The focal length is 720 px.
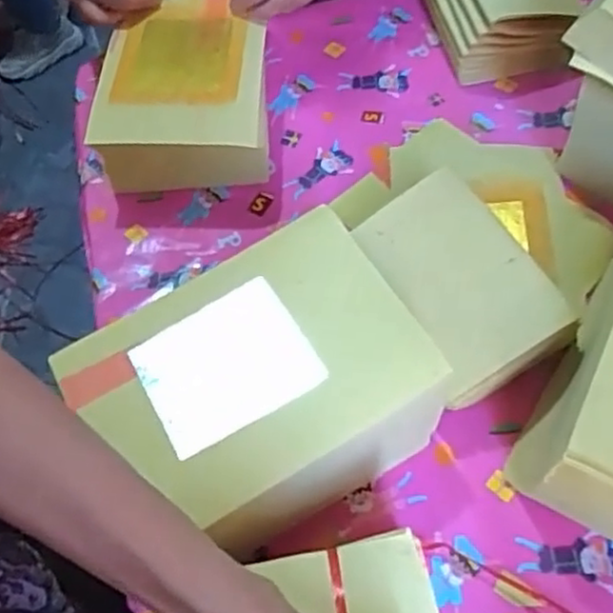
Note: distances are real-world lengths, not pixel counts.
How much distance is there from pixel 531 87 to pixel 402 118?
14.4cm

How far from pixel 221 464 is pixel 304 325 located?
110 mm

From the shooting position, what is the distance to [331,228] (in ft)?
1.77

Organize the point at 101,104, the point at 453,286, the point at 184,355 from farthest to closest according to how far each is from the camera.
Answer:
the point at 101,104, the point at 453,286, the point at 184,355

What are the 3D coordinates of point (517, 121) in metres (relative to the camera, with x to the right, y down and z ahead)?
(0.214, -0.189, 0.737)

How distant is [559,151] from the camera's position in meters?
0.70

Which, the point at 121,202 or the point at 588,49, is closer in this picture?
the point at 588,49

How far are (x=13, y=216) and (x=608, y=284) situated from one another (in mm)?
1348

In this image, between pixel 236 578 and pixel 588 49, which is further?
pixel 588 49

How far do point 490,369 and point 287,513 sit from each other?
0.599 ft

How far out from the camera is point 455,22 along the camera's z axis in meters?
0.71

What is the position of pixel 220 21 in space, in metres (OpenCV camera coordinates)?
(-0.086, -0.286, 0.707)

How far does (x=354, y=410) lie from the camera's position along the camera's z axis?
1.558 ft

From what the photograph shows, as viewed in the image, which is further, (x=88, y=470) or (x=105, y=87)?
(x=105, y=87)

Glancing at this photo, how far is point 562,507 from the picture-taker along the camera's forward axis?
0.54m

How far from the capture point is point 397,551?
1.429ft

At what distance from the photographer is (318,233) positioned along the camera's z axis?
1.764 feet

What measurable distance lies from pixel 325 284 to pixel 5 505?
263 mm

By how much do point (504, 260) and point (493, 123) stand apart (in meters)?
0.23

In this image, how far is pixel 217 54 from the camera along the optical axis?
2.271 ft

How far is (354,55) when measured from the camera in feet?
2.58

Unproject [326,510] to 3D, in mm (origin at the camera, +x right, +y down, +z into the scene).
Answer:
(15, 158, 575)

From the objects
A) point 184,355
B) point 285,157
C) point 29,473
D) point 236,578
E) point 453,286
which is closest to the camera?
point 29,473
